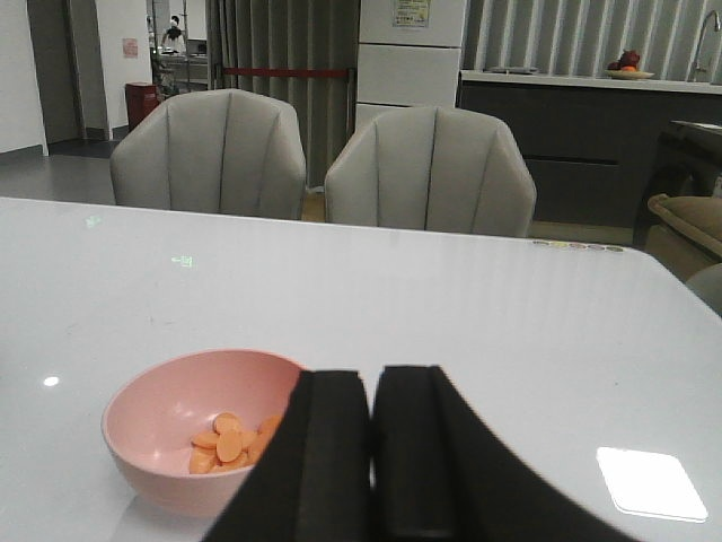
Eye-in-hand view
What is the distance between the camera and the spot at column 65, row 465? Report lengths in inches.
14.9 inches.
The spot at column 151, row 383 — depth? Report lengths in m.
0.397 metres.
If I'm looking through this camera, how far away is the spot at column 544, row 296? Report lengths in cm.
69.0 centimetres.
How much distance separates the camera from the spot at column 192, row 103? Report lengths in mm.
1411 millimetres.
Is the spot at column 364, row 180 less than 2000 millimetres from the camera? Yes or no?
Yes.
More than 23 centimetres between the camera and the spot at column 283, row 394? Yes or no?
Yes.
